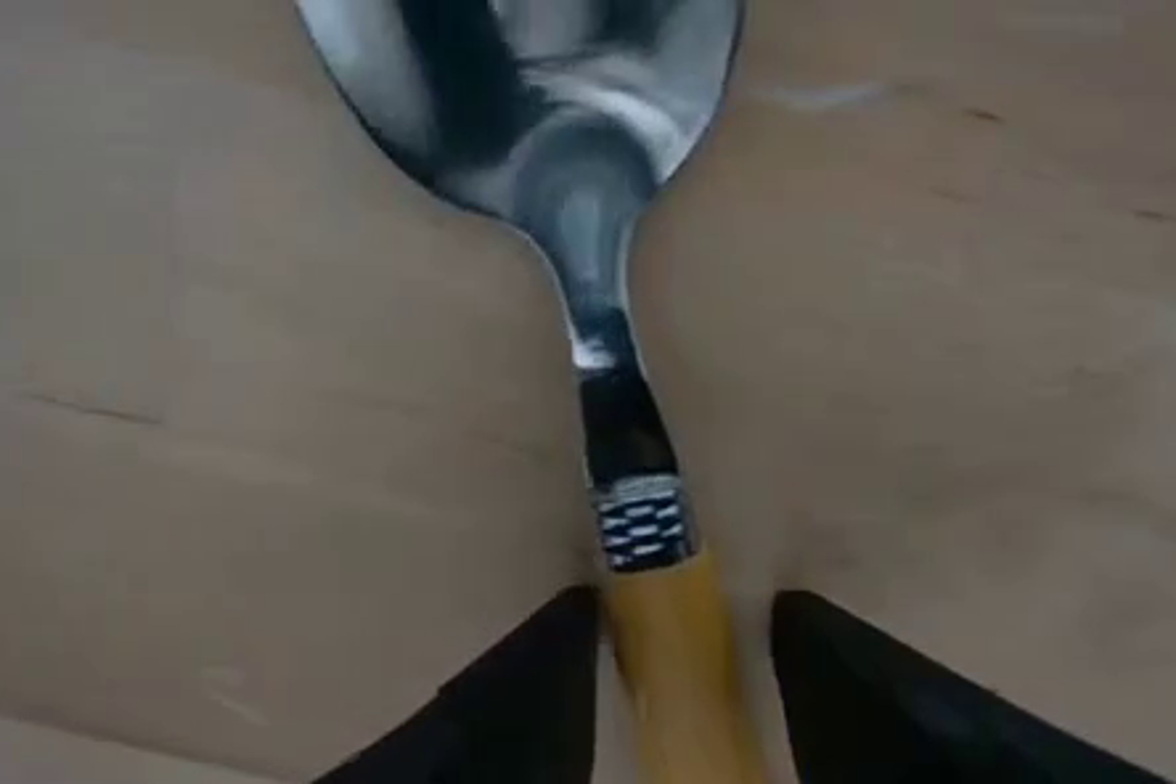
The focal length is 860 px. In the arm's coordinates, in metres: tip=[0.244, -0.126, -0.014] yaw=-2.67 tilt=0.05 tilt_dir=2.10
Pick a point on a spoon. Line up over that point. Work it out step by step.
Spoon: pixel (536, 104)
Going straight down, the gripper lands at: (700, 635)
Offset right in the image ≈ -0.018 m
Offset up in the image ≈ 0.062 m
Image right, in the arm's axes = (cos(yaw), sin(yaw)) = (cos(-2.67), sin(-2.67)) = (-0.891, -0.454)
Image up, in the arm's axes = (-sin(yaw), cos(yaw)) = (0.454, -0.891)
Move = offset right * image right + offset up * image up = -0.018 * (-0.891, -0.454) + 0.062 * (0.454, -0.891) = (0.044, -0.047) m
New position = tip + move = (0.244, -0.126) + (0.044, -0.047) = (0.288, -0.173) m
Length of the move = sqrt(0.044^2 + (-0.047)^2) = 0.064 m
Lined up before moving (within 0.02 m)? 0.064 >= 0.02, so no
